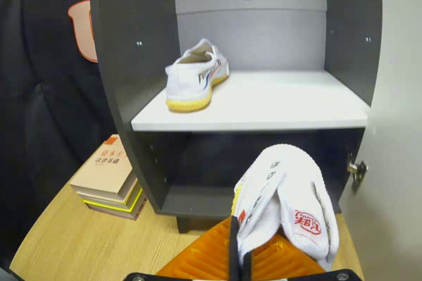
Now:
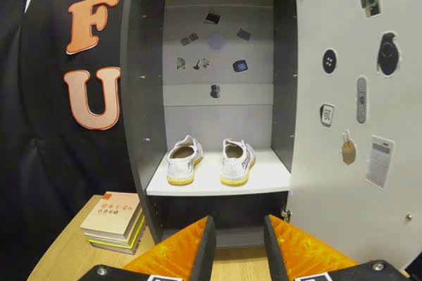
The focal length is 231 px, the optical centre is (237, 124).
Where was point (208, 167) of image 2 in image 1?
[236, 87]
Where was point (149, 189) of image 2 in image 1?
[136, 122]
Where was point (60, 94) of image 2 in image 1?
[67, 31]
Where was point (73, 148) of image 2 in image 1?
[83, 88]
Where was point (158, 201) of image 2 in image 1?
[158, 143]
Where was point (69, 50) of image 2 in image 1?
out of view
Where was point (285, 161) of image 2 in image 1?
[353, 85]
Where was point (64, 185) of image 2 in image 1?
[74, 132]
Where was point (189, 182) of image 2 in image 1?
[202, 107]
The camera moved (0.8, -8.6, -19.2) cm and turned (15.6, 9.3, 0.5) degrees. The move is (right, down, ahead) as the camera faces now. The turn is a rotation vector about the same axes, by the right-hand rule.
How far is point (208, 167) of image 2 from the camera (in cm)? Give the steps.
In image 1: (236, 87)
Lens distortion: too large to triangulate
Depth ≈ 58.7 cm
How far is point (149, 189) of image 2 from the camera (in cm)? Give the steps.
In image 1: (136, 122)
Lens distortion: too large to triangulate
Depth ≈ 45.7 cm
